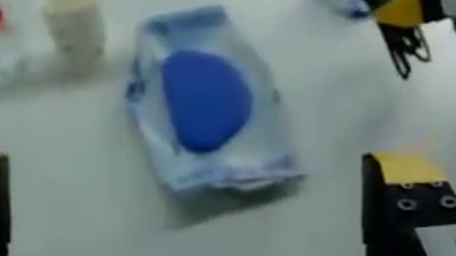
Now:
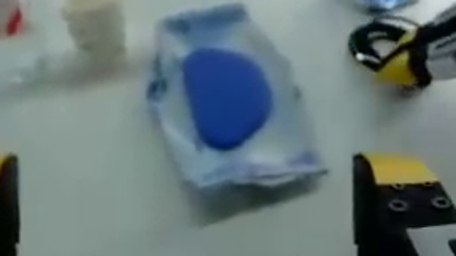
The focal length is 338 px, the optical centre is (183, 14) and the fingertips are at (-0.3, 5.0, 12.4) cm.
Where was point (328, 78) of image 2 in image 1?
[308, 82]
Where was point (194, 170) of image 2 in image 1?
[171, 173]
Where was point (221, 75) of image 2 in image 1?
[201, 78]
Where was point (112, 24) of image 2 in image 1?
[92, 26]
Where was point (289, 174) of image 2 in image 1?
[266, 179]
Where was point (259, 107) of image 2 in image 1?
[238, 110]
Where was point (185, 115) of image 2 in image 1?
[163, 117]
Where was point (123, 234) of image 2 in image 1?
[100, 236]
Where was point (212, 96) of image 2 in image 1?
[191, 98]
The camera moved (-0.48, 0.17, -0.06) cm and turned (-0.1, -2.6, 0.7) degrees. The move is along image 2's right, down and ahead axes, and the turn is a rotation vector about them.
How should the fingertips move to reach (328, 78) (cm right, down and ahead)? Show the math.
Match in image 1: (308, 82)
Lens distortion: too large to triangulate
Estimated depth ~ 30.9 cm
Right of the camera ~ 14.3 cm
Down from the camera ~ 6.4 cm
Offset = (right, down, depth) - fingertips = (14.3, 6.4, 30.9) - (-0.3, 5.0, 12.4) = (14.6, 1.4, 18.5) cm
Is that point where the fingertips would close? no
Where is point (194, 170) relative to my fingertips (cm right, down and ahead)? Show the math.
Match in image 1: (171, 173)
Lens distortion: too large to triangulate
Estimated depth ~ 22.7 cm
Right of the camera ~ 0.8 cm
Down from the camera ~ 11.4 cm
Offset = (right, down, depth) - fingertips = (0.8, 11.4, 22.7) - (-0.3, 5.0, 12.4) = (1.1, 6.4, 10.3) cm
Is that point where the fingertips would close? no
